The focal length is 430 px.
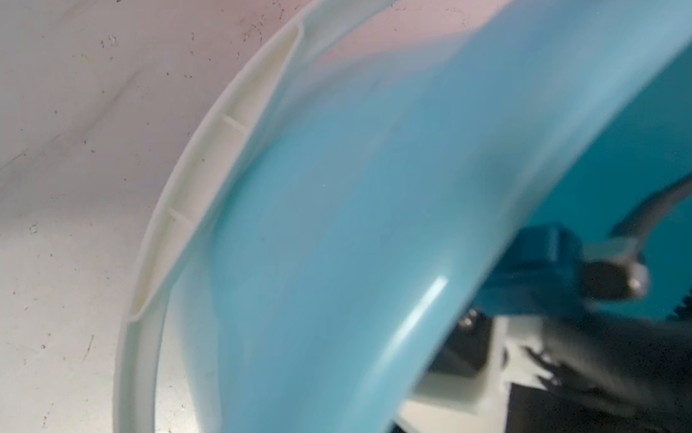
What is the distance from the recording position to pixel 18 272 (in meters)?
0.192

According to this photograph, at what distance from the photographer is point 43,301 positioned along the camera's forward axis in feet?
0.644

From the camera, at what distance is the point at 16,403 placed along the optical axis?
0.614ft

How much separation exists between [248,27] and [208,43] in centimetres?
2.9

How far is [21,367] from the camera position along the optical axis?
0.189 meters

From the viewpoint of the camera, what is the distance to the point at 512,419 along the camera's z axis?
134mm

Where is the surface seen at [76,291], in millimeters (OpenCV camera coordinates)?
(-146, 38, 205)

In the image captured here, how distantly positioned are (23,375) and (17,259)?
0.057 meters

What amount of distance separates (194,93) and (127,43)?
0.151 feet

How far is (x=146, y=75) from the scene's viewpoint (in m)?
0.232

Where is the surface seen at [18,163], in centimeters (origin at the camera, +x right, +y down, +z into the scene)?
(-17.3, -2.7, 19.5)

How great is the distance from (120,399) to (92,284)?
112 millimetres

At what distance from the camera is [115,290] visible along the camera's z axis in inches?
8.46

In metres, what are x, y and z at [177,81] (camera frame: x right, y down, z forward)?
(-0.101, -0.076, 0.241)

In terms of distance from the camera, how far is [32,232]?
0.644 feet

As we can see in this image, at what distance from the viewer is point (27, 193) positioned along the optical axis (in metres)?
0.196

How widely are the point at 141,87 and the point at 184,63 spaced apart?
3.0 cm

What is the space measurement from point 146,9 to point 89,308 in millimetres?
166
